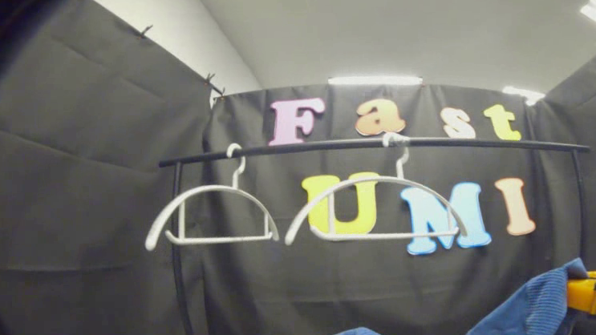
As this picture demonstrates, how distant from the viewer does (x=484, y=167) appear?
83.8cm

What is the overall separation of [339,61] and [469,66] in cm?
145.7

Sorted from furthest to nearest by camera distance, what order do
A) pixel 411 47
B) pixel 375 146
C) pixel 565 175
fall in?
1. pixel 411 47
2. pixel 565 175
3. pixel 375 146

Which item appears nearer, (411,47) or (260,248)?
(260,248)

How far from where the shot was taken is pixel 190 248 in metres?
0.941

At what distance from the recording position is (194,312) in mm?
793

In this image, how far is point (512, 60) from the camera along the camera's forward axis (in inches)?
67.81

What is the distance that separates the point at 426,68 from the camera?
7.940ft

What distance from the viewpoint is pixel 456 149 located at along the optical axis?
926mm

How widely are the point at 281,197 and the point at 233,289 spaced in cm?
48.5

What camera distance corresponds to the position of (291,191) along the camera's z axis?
110.3cm

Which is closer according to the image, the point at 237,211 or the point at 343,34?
the point at 237,211

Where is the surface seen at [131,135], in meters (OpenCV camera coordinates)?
(-0.702, -0.178, 0.900)

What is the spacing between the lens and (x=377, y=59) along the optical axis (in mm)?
2556

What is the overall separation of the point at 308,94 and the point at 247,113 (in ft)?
1.106

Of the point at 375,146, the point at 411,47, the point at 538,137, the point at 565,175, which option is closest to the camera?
the point at 375,146

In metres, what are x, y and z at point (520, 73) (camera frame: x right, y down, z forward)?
(2.252, -1.304, 1.801)

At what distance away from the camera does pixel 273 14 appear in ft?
7.090

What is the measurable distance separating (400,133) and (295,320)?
974 millimetres

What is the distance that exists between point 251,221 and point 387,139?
2.577 feet

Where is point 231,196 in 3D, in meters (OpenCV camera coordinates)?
(-0.302, 0.141, 1.122)

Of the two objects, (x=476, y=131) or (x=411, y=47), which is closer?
(x=476, y=131)

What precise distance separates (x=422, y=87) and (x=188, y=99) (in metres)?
1.207
